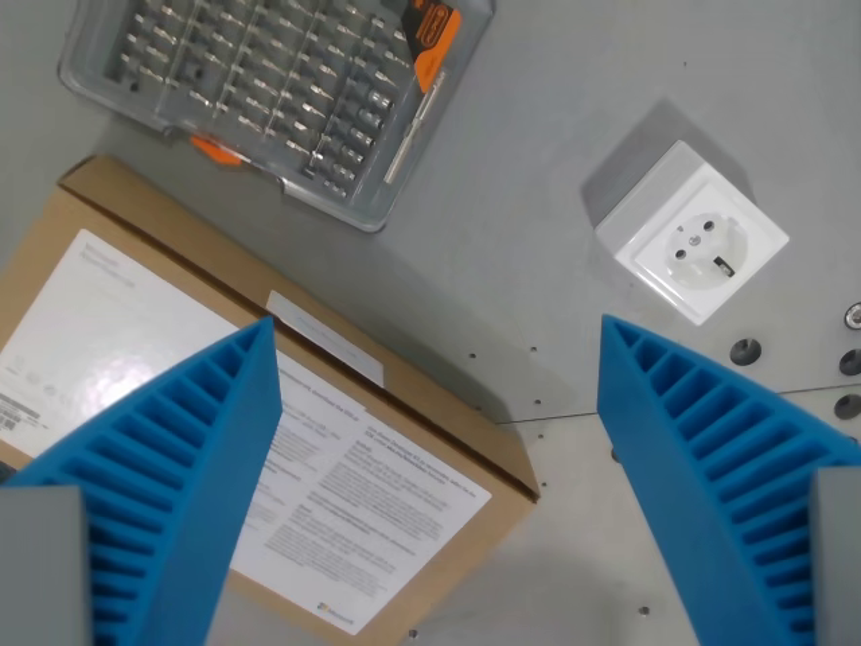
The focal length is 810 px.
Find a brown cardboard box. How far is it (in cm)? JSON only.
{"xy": [100, 198], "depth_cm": 38.2}
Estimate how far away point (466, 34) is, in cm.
39.1
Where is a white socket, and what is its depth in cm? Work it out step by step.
Position in the image: (686, 232)
Opposite edges: (636, 185), (742, 284)
Size in pixels = √((742 - 636)² + (284 - 185)²) = 145 px
Physical size ≈ 7.4 cm
Depth = focal length × physical size / size in pixels = 810 × 7.4 / 145 = 41.3 cm
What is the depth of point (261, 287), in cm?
42.2
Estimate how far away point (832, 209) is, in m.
0.442
